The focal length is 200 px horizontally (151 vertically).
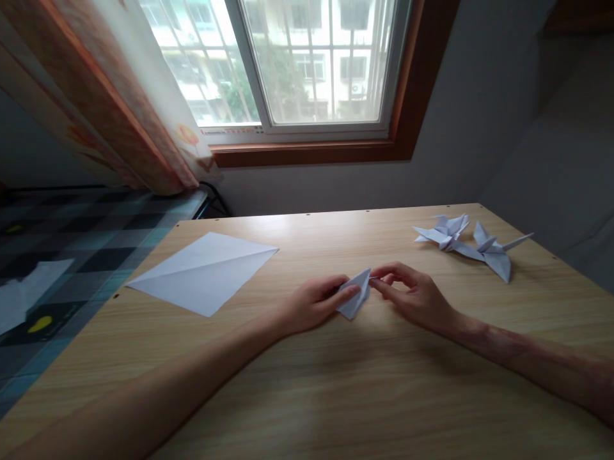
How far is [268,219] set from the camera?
1.970ft

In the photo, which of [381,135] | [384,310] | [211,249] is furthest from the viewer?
[381,135]

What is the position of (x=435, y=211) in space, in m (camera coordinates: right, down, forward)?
(0.379, -0.072, 0.557)

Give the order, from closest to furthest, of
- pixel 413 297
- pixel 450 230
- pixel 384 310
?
pixel 413 297
pixel 384 310
pixel 450 230

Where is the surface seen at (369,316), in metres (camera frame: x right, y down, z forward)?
(0.105, 0.192, 0.329)

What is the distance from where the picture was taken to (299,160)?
40.86 inches

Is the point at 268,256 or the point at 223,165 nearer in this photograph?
the point at 268,256

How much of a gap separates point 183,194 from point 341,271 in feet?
2.830

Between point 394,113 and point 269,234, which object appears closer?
point 269,234

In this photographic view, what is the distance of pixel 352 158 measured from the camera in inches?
39.18

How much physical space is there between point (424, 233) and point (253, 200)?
97.7cm

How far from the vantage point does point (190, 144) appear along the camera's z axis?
90.9cm

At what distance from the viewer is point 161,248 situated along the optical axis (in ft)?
1.734

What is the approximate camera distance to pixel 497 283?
33.6cm

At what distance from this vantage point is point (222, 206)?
116.0 centimetres

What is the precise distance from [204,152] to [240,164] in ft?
0.503

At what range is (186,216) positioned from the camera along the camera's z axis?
2.864 feet

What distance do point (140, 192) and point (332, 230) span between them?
89.1cm

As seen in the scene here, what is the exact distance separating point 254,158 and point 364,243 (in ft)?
2.706

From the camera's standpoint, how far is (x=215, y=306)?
38.7cm

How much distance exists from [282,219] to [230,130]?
2.413 ft

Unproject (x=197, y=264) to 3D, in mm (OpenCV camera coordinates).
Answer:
(-227, 98, 470)

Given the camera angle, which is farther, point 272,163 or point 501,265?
point 272,163
